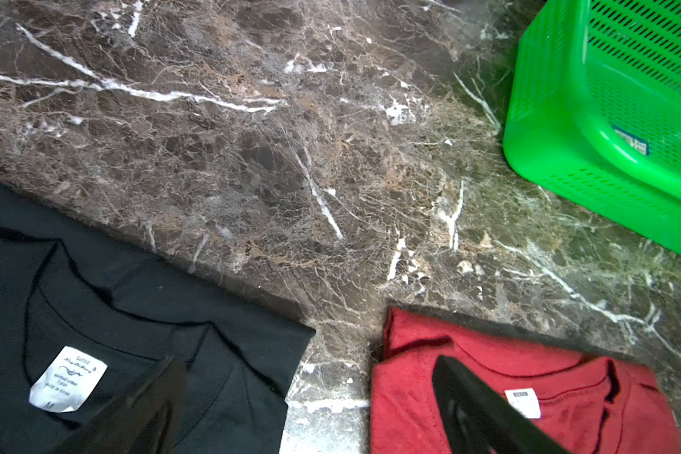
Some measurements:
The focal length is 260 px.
The red cloth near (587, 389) has a depth from the camera of 21.9 centimeters.
In the photo, the red cloth is found to the right of the gripper.
From the end effector fingertips to the green basket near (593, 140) it is 24.5 centimeters.
Compared with the fingertips, the sticker near (68, 381) sits off to the side by 15.2 centimeters left.
The camera is separated from the sticker near (68, 381) by 16.2 centimeters.
